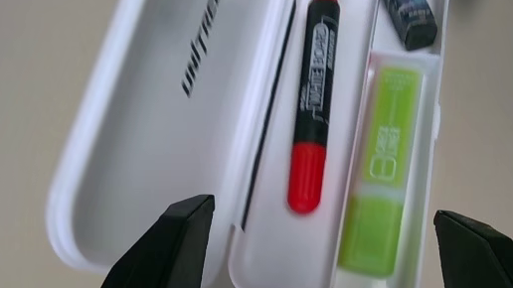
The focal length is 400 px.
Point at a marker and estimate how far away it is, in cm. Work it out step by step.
Location: (323, 12)
Edges: (298, 102), (329, 105)
Span in pixels = √((329 − 298)² + (105 − 102)²) = 31 px
Actual span ≈ 1.6 cm
Distance from the camera = focal length × actual span / span in pixels = 400 × 1.6 / 31 = 20.6 cm
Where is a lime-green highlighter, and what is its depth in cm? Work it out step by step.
Location: (370, 241)
Edges: (357, 167), (407, 175)
Span in pixels = √((407 − 357)² + (175 − 167)²) = 51 px
Actual span ≈ 2.4 cm
Distance from the camera = focal length × actual span / span in pixels = 400 × 2.4 / 51 = 18.8 cm
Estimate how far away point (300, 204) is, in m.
0.189
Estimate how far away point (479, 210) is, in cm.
19.0
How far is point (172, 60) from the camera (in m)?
0.148
